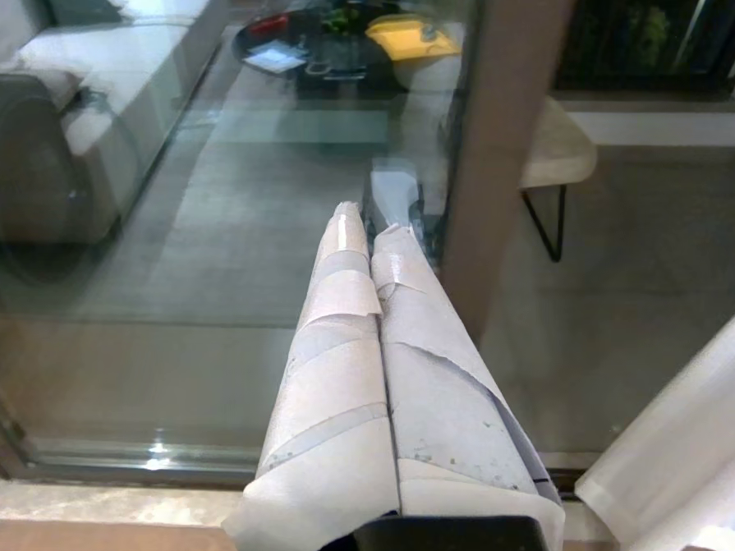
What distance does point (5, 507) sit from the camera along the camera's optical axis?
1.17m

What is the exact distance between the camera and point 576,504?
1.19 metres

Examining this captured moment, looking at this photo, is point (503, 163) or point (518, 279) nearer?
point (503, 163)

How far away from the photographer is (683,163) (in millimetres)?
2332

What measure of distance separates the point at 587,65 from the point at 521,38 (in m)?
2.06

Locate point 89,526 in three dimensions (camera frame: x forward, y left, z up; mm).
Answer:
(1149, 638, -577)

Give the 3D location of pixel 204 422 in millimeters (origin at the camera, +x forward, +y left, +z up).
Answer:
(1101, 350, -315)

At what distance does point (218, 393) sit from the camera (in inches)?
40.33

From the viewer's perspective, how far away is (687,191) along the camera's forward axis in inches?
86.63

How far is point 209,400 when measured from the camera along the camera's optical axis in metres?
1.04

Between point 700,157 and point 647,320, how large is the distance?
1.03 metres

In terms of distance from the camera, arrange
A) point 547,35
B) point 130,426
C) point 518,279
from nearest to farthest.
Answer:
point 547,35, point 130,426, point 518,279

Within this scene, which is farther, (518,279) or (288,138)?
(518,279)

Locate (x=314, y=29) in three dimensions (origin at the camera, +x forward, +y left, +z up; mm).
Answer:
(562, 57, 257)

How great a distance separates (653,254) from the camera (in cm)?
194.6

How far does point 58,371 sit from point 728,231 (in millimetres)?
2194

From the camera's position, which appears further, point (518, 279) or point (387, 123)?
point (518, 279)

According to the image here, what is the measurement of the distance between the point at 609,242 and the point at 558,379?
0.66 m

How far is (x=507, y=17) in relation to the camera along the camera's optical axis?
0.56m

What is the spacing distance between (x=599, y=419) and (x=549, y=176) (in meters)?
0.73

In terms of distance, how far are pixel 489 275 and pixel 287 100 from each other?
379 mm

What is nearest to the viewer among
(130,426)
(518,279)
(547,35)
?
(547,35)

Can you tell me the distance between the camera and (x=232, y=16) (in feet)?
1.79
